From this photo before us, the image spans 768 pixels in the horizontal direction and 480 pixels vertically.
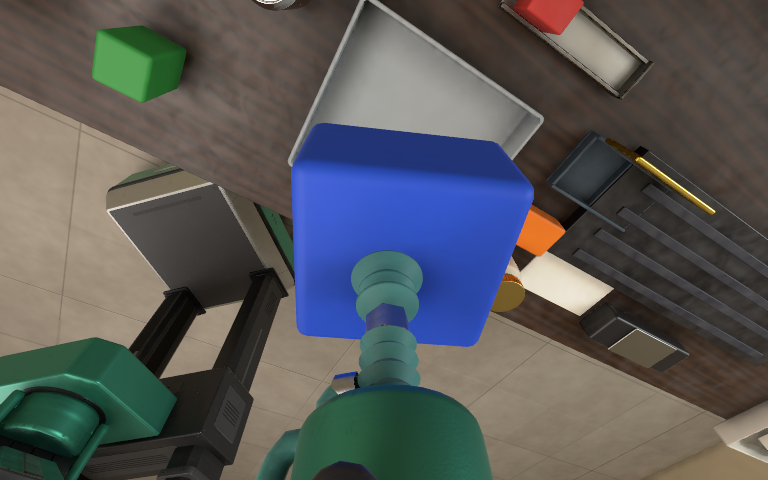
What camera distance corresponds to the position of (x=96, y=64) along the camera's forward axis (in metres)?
0.38

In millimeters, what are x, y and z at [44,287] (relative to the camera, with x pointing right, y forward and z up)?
(-1582, 1656, -221)

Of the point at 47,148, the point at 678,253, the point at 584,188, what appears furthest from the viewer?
the point at 47,148

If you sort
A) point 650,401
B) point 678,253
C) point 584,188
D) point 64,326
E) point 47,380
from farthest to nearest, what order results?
1. point 650,401
2. point 64,326
3. point 47,380
4. point 678,253
5. point 584,188

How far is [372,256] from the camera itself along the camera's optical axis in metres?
0.12

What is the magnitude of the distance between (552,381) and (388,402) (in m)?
2.38

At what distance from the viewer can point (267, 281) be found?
1.25m

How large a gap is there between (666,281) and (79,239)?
1999 millimetres

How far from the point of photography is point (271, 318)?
3.957 ft

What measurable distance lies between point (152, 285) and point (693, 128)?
1938 mm

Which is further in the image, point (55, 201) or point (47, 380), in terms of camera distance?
point (55, 201)

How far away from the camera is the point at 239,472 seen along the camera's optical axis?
2691mm

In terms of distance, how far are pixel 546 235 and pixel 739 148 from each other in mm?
296

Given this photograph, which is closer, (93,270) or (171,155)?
(171,155)

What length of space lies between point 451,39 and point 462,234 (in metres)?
0.41

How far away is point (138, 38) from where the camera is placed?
39.1 centimetres

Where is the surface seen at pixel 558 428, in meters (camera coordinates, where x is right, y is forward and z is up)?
(1.163, 2.369, -1.257)

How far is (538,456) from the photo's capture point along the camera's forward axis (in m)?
2.58

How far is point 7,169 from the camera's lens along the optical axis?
1.33 metres

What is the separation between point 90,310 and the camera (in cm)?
174.0

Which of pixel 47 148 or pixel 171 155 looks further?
pixel 47 148

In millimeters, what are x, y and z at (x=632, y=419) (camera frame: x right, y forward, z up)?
(1617, 2313, -1168)

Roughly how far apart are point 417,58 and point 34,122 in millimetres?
1497
